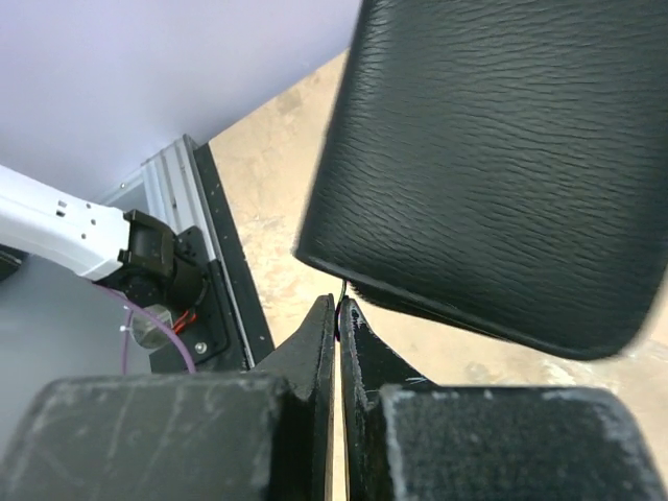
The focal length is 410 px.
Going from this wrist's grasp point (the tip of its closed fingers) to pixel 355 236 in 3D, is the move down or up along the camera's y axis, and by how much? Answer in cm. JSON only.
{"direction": "up", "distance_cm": 2.4}

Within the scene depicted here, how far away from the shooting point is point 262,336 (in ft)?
1.619

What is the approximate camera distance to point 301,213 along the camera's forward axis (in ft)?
1.795

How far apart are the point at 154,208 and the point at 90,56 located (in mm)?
222

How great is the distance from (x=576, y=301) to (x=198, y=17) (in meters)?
0.626

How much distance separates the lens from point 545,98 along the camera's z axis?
0.110 metres

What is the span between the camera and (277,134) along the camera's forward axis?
62.3cm

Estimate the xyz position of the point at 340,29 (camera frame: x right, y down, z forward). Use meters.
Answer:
(-0.002, -0.365, 0.655)

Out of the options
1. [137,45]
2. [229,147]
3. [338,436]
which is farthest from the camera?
[229,147]

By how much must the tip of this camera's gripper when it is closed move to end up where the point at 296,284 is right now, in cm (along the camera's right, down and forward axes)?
(-5.4, 1.6, 35.5)

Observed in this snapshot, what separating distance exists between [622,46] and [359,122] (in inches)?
2.80

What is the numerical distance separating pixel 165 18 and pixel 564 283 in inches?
24.56

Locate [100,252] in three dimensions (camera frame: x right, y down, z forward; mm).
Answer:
(-230, -5, 388)

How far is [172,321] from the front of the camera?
1.733 feet

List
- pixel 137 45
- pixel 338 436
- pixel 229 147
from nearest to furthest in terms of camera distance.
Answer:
pixel 338 436 < pixel 137 45 < pixel 229 147

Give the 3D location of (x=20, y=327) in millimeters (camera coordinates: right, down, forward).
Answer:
(-521, 114, 655)

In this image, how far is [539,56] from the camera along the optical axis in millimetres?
110

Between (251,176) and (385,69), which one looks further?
(251,176)

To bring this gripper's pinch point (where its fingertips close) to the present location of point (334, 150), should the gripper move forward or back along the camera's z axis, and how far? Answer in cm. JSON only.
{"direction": "back", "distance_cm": 2.1}

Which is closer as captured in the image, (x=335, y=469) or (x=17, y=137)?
(x=335, y=469)

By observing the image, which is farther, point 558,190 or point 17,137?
point 17,137

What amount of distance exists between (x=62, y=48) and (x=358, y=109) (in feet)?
1.943

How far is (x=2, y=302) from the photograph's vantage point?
2.290ft

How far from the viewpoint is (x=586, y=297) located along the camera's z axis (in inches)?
4.24

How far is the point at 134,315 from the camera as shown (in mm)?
569

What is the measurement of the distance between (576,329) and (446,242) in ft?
0.136

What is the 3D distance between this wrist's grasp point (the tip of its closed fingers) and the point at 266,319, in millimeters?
368
